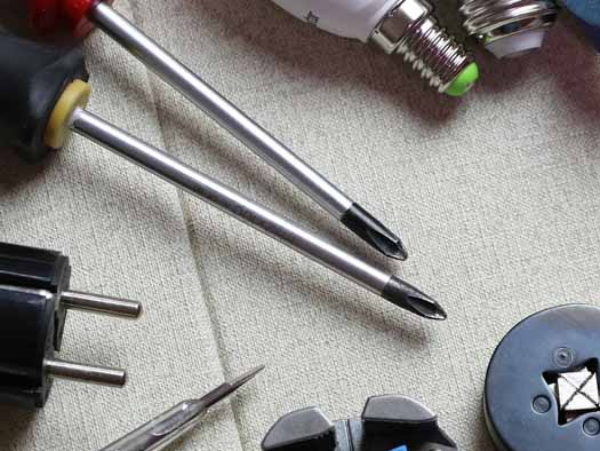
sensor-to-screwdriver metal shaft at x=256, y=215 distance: 42.9 cm
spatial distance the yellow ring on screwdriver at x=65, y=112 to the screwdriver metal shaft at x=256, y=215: 5.0 cm
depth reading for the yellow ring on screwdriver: 42.4 cm
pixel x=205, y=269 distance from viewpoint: 44.0 cm
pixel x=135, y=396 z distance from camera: 43.3 cm
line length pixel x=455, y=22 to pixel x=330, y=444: 11.0 cm
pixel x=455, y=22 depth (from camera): 44.9 cm
